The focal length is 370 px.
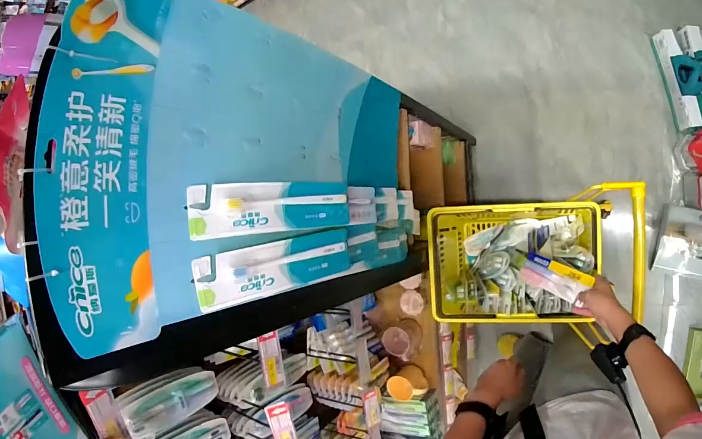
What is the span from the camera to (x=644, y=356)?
35.4 centimetres

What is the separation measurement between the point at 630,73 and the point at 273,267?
137.4 cm

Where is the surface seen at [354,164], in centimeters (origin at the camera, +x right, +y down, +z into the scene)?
(0.5, -9.9, 66.5)

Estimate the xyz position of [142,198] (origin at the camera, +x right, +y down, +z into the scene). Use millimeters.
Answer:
(-219, -28, 338)

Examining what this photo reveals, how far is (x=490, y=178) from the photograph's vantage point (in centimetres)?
134.7

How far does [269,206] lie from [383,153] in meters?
0.360

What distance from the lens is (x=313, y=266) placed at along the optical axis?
19.48 inches

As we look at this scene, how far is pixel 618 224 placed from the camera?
1.086 metres

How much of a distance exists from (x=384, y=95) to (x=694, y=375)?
145.6cm

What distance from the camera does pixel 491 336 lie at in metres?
1.402

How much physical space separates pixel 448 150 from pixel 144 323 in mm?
1108

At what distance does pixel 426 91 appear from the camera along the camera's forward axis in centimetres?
147.2

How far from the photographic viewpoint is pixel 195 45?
0.379 meters

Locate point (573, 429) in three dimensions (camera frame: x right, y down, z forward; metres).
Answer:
(0.296, 0.289, 0.377)

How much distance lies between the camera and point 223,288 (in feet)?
1.313

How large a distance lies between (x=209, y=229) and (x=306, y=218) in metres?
0.136

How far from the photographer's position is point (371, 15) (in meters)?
1.619

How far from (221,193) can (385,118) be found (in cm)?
44.2
